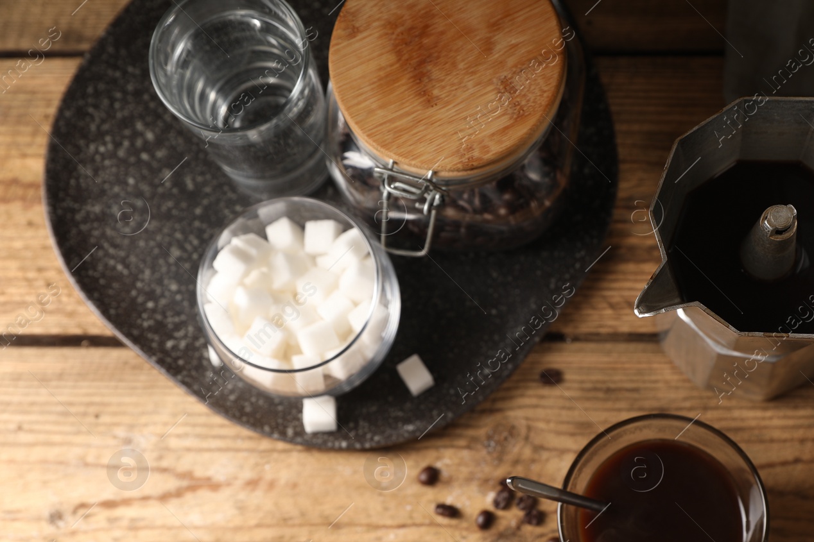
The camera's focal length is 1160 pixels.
(1) What's the range from the camera to the surface at [319, 25]?
(A) 52.5 cm
(B) 25.7 cm
Solution: A
(2) What distance separates the glass of black coffee seen at [664, 518] from the camera?
(A) 15.9 cm
(B) 46.9 cm
(C) 27.3 cm
Solution: B
(3) Let me know the depth of the glass sugar bowl seen at [299, 297].
(A) 48.9 cm
(B) 22.4 cm
(C) 106.8 cm
(D) 233.3 cm
Solution: A
(4) Seen from the camera, which is farther off, the surface at [219, 462] or the surface at [402, 84]?
(A) the surface at [219, 462]
(B) the surface at [402, 84]
Solution: A
(5) Compute the depth of the spoon handle seen at [554, 494] in camera coordinates.
(A) 45.2 cm
(B) 76.1 cm
Solution: A
